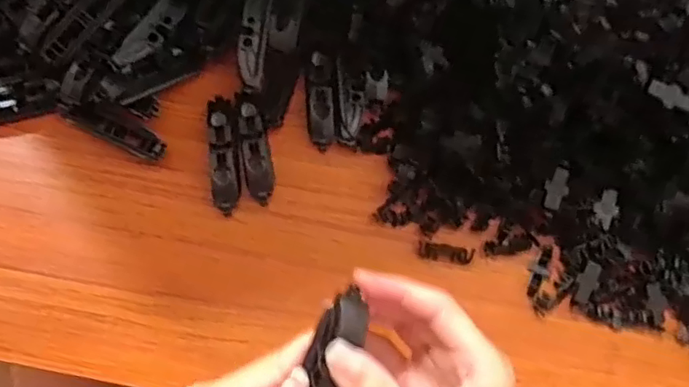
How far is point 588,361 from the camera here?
36.8 cm

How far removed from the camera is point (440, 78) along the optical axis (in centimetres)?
38.8

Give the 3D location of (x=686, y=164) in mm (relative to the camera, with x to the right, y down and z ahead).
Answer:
(204, -17, 360)

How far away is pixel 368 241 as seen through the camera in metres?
0.383

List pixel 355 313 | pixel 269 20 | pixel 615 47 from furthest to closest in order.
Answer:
pixel 269 20 → pixel 615 47 → pixel 355 313

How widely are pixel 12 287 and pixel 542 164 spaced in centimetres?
34.3

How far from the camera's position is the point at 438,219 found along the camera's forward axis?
0.385 meters

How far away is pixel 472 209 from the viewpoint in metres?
0.387

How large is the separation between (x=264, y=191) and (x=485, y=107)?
0.152 meters

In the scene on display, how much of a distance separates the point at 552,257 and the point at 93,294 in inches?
11.60

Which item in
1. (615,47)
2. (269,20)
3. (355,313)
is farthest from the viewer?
(269,20)

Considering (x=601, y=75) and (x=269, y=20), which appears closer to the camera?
(x=601, y=75)

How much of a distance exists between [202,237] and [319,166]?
9.1 cm

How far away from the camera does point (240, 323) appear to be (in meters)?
0.364

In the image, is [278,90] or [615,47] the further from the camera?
[278,90]

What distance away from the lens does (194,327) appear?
36.0cm

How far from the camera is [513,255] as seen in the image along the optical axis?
38.3 centimetres

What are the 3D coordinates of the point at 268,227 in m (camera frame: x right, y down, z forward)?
(-0.051, 0.022, 0.384)

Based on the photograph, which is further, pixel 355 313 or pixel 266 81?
pixel 266 81

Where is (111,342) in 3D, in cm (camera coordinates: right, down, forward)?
(-14.3, 9.2, 35.3)

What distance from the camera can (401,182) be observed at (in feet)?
1.271

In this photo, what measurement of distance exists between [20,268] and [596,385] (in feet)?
1.196

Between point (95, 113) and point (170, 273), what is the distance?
0.122 m
